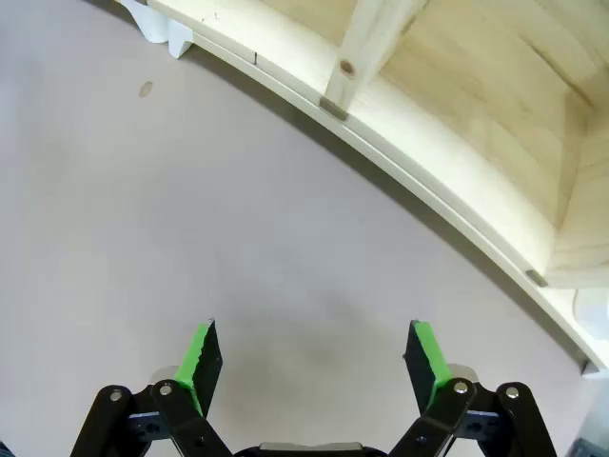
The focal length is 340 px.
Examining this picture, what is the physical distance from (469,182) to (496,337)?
15.3 centimetres

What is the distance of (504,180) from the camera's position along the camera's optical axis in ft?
0.71

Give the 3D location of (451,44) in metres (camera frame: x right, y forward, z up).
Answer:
(0.117, 0.228, 0.153)

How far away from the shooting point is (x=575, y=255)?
7.25 inches

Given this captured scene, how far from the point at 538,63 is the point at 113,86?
387 mm

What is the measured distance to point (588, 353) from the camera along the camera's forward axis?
0.24m

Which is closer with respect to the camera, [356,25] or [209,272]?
[356,25]

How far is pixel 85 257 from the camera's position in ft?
0.77

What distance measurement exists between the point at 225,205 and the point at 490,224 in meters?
0.19

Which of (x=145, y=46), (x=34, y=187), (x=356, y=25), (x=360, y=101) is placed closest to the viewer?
(x=356, y=25)

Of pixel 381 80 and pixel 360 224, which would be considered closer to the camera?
pixel 381 80

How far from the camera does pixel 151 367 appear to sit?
0.23 meters

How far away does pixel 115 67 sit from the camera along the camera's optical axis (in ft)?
0.85

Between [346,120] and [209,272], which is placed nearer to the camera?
[346,120]

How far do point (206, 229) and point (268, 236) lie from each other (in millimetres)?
47

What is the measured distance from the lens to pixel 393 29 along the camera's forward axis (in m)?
0.14

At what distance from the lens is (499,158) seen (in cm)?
21.7

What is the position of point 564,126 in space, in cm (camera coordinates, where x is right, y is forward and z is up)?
(23.1, 23.3, 9.8)

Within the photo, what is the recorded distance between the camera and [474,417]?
85mm

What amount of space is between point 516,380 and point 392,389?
0.437 feet

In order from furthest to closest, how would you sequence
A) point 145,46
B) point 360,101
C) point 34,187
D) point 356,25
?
point 145,46, point 34,187, point 360,101, point 356,25

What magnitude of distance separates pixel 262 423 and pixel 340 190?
191 millimetres

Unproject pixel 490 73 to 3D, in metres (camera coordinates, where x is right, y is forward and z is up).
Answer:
(0.150, 0.229, 0.131)
